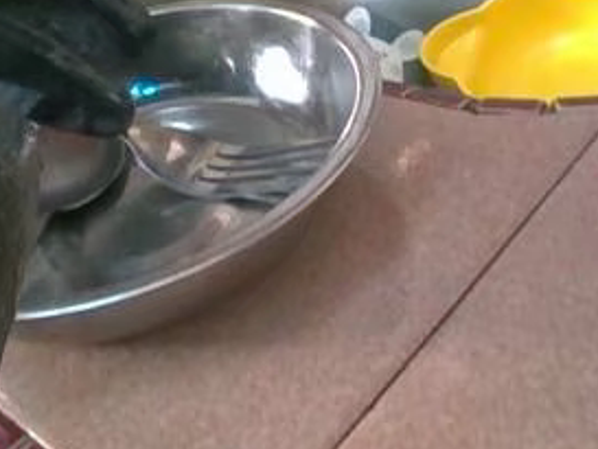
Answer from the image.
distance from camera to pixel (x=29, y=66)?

Approximately 234 millimetres

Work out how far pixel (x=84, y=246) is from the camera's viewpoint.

Approximately 243 millimetres

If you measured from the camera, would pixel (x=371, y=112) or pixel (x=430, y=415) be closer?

Pixel (x=430, y=415)

